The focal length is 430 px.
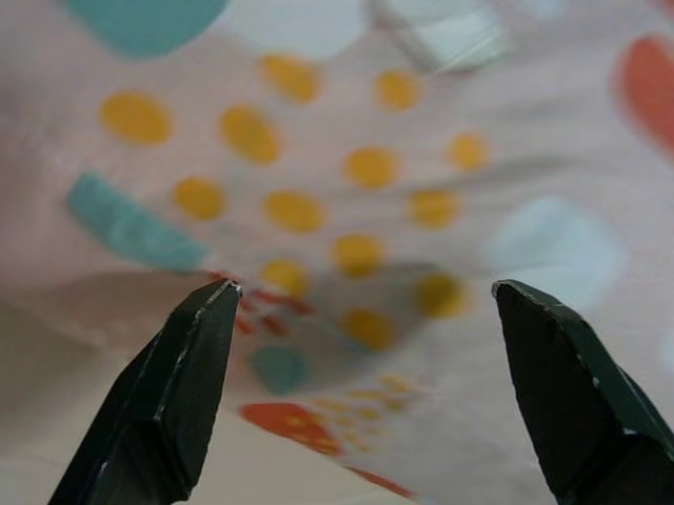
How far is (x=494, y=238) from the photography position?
0.457ft

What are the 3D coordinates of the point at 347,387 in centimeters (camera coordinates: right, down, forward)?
(0.2, 4.7, 14.5)

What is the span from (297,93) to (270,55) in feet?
0.041

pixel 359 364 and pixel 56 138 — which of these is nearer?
pixel 56 138

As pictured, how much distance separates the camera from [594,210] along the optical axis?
14.2cm

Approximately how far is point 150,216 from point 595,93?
0.146 meters

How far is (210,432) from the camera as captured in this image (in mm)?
88

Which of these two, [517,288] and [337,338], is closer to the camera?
[517,288]

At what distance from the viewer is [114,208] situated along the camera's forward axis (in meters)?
0.113

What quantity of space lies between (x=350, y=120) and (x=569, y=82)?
75mm

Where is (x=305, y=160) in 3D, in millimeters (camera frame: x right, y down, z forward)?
(-10, -27, 128)

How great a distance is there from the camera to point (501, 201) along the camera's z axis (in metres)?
0.138

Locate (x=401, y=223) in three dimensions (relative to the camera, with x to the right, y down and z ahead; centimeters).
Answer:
(1.9, -0.9, 13.5)

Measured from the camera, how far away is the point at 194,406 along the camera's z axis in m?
0.080

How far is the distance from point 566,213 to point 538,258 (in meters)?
0.018

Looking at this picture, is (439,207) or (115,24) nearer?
(115,24)

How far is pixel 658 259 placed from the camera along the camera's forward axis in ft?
0.476

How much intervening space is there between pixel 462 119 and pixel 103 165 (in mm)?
104

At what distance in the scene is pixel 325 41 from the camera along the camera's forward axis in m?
0.123

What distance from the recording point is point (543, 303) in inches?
3.59

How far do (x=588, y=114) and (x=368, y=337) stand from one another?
10.4 centimetres
